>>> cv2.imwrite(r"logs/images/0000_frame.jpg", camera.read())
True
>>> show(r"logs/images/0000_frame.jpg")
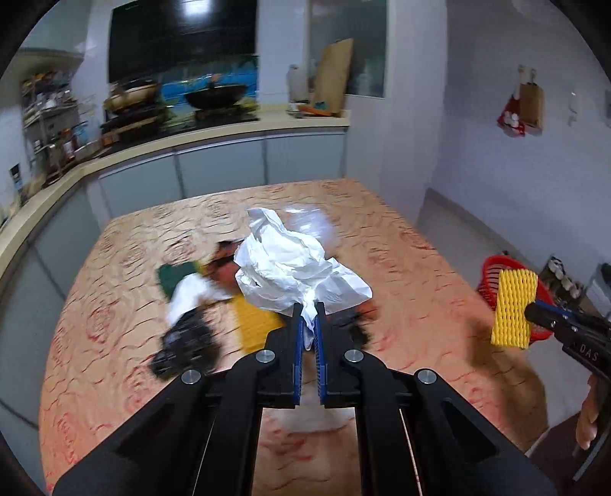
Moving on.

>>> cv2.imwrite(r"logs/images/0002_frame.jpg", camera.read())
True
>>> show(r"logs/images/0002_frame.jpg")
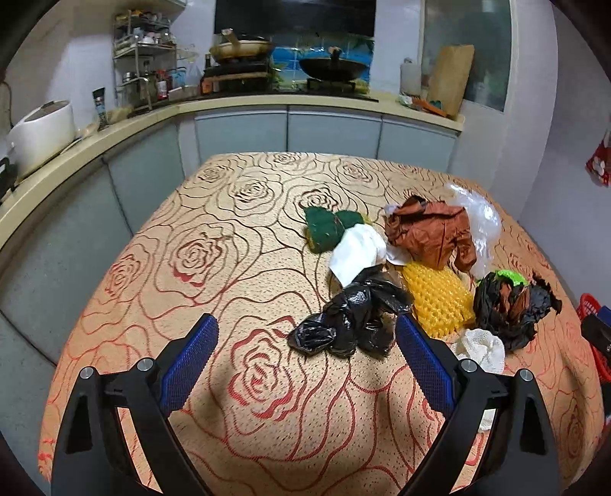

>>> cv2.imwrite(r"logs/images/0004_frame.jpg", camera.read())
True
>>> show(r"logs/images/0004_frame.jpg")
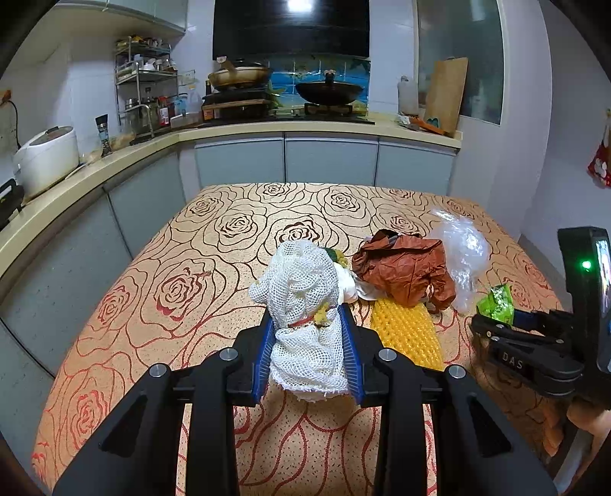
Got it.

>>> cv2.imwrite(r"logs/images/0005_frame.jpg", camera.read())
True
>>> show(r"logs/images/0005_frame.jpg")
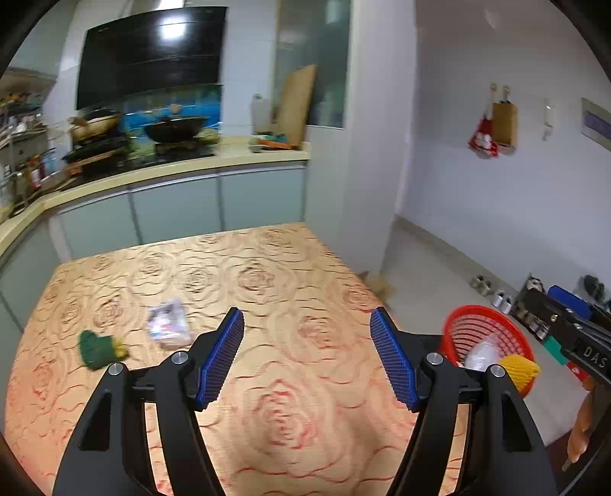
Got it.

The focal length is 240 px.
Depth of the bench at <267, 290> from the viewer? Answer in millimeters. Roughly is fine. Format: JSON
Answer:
{"result_mm": 355}
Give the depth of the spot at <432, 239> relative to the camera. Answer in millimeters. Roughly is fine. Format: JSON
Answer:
{"result_mm": 1990}
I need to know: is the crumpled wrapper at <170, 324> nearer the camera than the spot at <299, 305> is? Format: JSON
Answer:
{"result": true}
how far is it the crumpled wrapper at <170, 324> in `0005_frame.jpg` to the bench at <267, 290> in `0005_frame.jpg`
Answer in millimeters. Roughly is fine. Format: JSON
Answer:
{"result_mm": 158}
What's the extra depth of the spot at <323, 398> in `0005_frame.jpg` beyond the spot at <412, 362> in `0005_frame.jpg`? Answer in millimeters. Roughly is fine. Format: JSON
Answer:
{"result_mm": 139}
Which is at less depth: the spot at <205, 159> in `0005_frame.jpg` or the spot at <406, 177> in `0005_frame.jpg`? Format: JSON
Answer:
{"result": "spot at <205, 159> in `0005_frame.jpg`"}
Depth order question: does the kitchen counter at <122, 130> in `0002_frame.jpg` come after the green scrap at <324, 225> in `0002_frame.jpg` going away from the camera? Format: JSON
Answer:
{"result": true}
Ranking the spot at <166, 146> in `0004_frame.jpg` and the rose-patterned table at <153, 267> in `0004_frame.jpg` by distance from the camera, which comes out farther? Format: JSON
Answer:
{"result": "spot at <166, 146> in `0004_frame.jpg`"}
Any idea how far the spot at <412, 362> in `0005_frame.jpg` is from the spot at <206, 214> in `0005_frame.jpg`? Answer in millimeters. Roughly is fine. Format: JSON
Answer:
{"result_mm": 939}
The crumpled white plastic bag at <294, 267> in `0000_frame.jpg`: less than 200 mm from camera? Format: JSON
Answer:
{"result": true}
